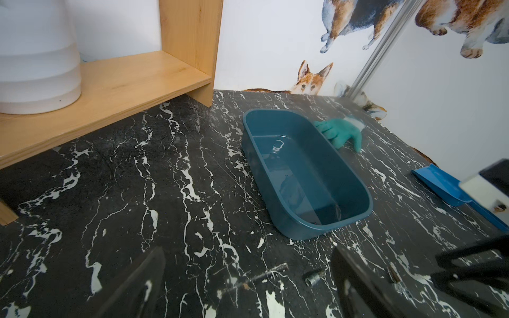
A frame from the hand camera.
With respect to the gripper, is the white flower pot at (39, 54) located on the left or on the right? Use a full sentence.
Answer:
Relative to the gripper, the white flower pot at (39, 54) is on the left.
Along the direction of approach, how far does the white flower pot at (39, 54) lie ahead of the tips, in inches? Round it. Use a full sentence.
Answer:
The along-axis distance from the fingertips to the white flower pot at (39, 54) works out to 5 inches.
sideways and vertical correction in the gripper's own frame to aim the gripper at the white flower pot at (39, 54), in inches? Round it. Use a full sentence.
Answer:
It's 8 inches left and 4 inches up in the gripper's frame.
